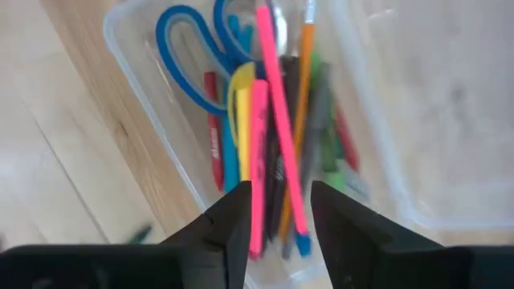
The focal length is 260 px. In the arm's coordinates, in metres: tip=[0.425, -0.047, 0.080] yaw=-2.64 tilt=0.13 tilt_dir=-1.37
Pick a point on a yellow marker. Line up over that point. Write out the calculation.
Yellow marker: at (239, 104)
Going straight down, the gripper lands at: (271, 154)
Gap right in the picture ≈ -0.020 m
Gap up in the picture ≈ 0.033 m
Picture right, in the arm's axes = (cos(yaw), sin(yaw)) = (cos(-2.64), sin(-2.64)) = (-0.877, -0.481)
Picture up, in the arm's axes = (-sin(yaw), cos(yaw)) = (0.481, -0.877)
Move = gap right · picture right + gap up · picture up = -0.020 · (-0.877, -0.481) + 0.033 · (0.481, -0.877) = (0.033, -0.019) m
Target = tip + move = (0.425, -0.047) + (0.033, -0.019) = (0.458, -0.066) m
Distance to move = √(0.033² + (-0.019)²) = 0.038 m
Lined up before the move (within 0.02 m)? 0.038 ≥ 0.02, so no
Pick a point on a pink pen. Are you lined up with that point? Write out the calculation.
Pink pen: at (276, 112)
Going straight down, the gripper lands at: (271, 154)
Gap right in the picture ≈ 0.001 m
Gap up in the picture ≈ 0.028 m
Picture right, in the arm's axes = (cos(yaw), sin(yaw)) = (cos(-2.64), sin(-2.64)) = (-0.877, -0.481)
Picture up, in the arm's axes = (-sin(yaw), cos(yaw)) = (0.481, -0.877)
Move = gap right · picture right + gap up · picture up = 0.001 · (-0.877, -0.481) + 0.028 · (0.481, -0.877) = (0.013, -0.025) m
Target = tip + move = (0.425, -0.047) + (0.013, -0.025) = (0.438, -0.072) m
Distance to move = √(0.013² + (-0.025)²) = 0.028 m
Lined up (within 0.02 m)? 0.028 ≥ 0.02, so no
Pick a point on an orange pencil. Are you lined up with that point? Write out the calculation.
Orange pencil: at (303, 88)
Going straight down, the gripper lands at: (271, 154)
Gap right in the picture ≈ 0.018 m
Gap up in the picture ≈ 0.041 m
Picture right, in the arm's axes = (cos(yaw), sin(yaw)) = (cos(-2.64), sin(-2.64)) = (-0.877, -0.481)
Picture up, in the arm's axes = (-sin(yaw), cos(yaw)) = (0.481, -0.877)
Move = gap right · picture right + gap up · picture up = 0.018 · (-0.877, -0.481) + 0.041 · (0.481, -0.877) = (0.004, -0.045) m
Target = tip + move = (0.425, -0.047) + (0.004, -0.045) = (0.429, -0.092) m
Distance to move = √(0.004² + (-0.045)²) = 0.045 m
Lined up (within 0.02 m)? 0.045 ≥ 0.02, so no
